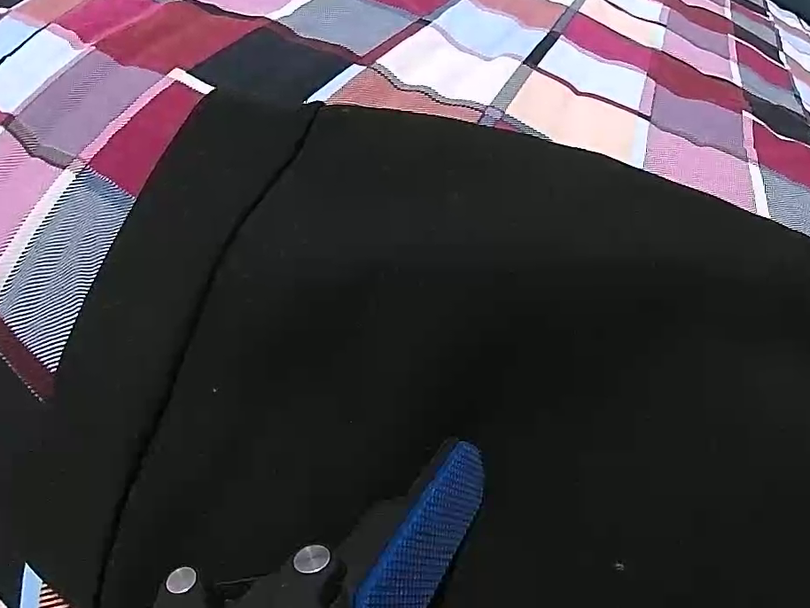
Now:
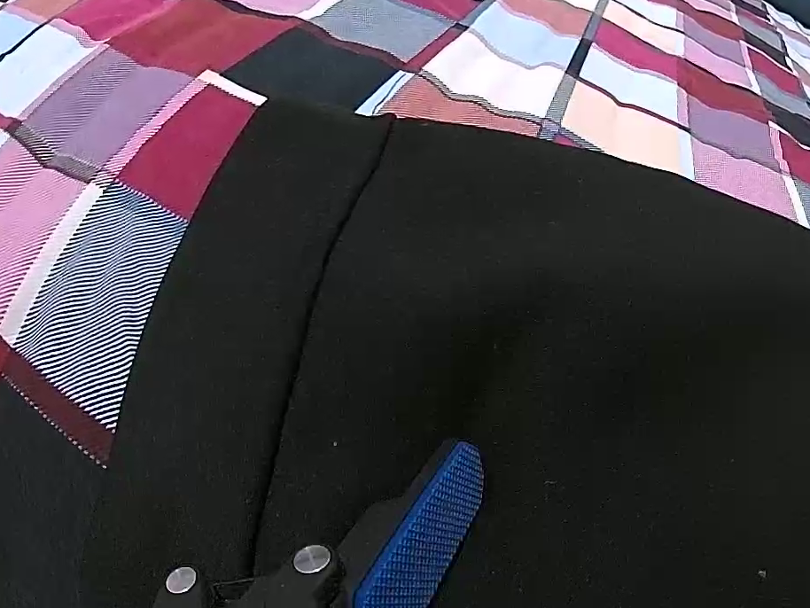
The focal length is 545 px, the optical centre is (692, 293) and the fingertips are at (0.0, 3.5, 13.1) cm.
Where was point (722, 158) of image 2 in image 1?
[681, 145]
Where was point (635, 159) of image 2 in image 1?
[576, 143]
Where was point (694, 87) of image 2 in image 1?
[665, 77]
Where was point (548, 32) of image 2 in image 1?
[515, 25]
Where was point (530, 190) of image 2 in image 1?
[438, 170]
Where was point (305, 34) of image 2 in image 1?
[270, 32]
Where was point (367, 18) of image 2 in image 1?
[332, 16]
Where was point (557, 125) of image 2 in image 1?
[501, 112]
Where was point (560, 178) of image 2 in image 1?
[472, 159]
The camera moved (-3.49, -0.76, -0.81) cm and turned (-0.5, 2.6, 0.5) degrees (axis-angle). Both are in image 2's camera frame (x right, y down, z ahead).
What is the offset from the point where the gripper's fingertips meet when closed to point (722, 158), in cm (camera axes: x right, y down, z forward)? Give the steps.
Same point in image 1: (681, 145)
Lens distortion: small
With the camera's turn undone = (681, 145) rotated by (0.5, -2.6, -0.5) degrees = (655, 140)
Parallax in x = 655 - 722 = -67 px
Pixels from centre = 655 - 692 = -37 px
Depth = (focal length * move right - pixels from centre * move ahead) / parallax = (545 * (-3.49) - (-37) * (-0.81)) / (-67) = (-1902.05 - 29.97) / (-67) = -1932.02 / (-67) = 28.8 cm
Right of the camera: about 1.7 cm
Down from the camera: about -7.3 cm
From the fingertips = (right, down, depth) - fingertips = (1.7, -7.3, 28.8) - (0.0, 3.5, 13.1) = (1.7, -10.8, 15.7) cm
Would closing now pinch that exact spot? no
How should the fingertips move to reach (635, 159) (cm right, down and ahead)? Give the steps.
Same point in image 1: (576, 143)
Lens distortion: small
With the camera's turn undone = (576, 143) rotated by (0.5, -2.6, -0.5) degrees = (548, 137)
Parallax in x = 548 - 635 = -87 px
Pixels from centre = 548 - 692 = -144 px
Depth = (focal length * move right - pixels from centre * move ahead) / parallax = (545 * (-3.49) - (-144) * (-0.81)) / (-87) = (-1902.05 - 116.64) / (-87) = -2018.69 / (-87) = 23.2 cm
Right of the camera: about -2.5 cm
Down from the camera: about -5.9 cm
From the fingertips = (right, down, depth) - fingertips = (-2.5, -5.9, 23.2) - (0.0, 3.5, 13.1) = (-2.5, -9.4, 10.1) cm
Would closing now pinch that exact spot? no
